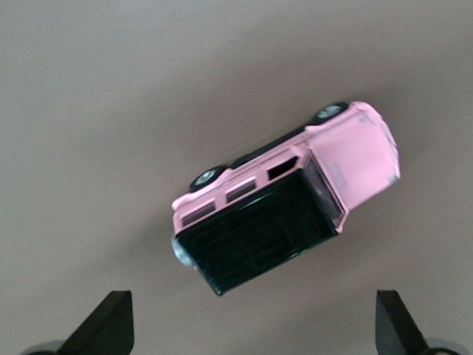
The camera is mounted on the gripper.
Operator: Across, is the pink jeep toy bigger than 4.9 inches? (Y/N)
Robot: N.
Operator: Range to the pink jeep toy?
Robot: ~7.9 inches.
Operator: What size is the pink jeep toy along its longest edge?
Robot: ~5.1 inches.
